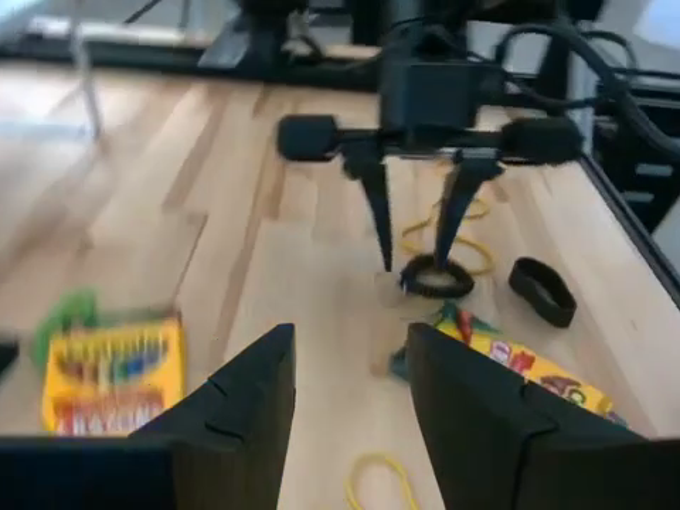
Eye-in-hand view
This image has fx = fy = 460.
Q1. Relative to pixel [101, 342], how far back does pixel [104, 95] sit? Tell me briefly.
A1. Depth difference is 11 inches.

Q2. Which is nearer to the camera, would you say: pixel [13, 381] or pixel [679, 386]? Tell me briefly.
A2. Pixel [13, 381] is nearer.

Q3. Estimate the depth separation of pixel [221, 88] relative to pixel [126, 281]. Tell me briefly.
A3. 10 inches more distance.

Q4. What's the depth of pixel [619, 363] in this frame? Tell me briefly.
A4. I'd say 12 inches.

